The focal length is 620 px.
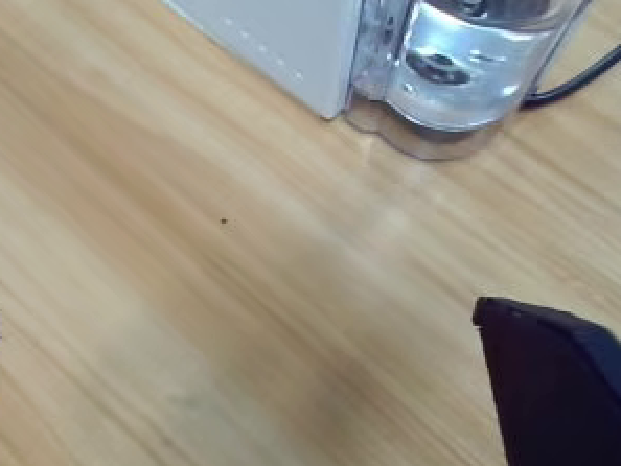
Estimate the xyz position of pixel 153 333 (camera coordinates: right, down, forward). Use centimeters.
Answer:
(-7.3, 4.6, 28.1)

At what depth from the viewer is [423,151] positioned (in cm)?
32.3

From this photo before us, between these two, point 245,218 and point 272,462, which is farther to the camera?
point 245,218

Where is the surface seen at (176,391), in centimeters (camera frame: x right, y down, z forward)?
(-6.0, 7.1, 27.0)

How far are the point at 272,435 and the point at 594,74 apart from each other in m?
0.24

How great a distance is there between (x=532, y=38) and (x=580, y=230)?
99 millimetres

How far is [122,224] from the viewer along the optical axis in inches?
12.00

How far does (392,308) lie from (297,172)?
0.08 m

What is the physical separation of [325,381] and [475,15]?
15.3 centimetres

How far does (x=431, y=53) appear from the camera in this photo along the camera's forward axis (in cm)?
27.3

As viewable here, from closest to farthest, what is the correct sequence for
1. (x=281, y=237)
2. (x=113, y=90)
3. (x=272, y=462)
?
(x=272, y=462), (x=281, y=237), (x=113, y=90)

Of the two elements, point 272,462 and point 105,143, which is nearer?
point 272,462

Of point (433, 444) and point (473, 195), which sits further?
point (473, 195)

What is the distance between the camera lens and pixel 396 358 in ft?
0.93

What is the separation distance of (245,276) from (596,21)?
0.23 metres

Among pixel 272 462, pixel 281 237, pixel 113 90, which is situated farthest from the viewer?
pixel 113 90

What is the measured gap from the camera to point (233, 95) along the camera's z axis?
341 millimetres

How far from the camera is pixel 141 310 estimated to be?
0.938ft

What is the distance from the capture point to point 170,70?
0.35 metres

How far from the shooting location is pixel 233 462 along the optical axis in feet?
0.85

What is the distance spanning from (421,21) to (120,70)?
16.5cm

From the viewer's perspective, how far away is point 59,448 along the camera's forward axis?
255mm

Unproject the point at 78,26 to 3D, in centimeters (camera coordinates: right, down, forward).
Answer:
(-12.9, -11.4, 35.6)
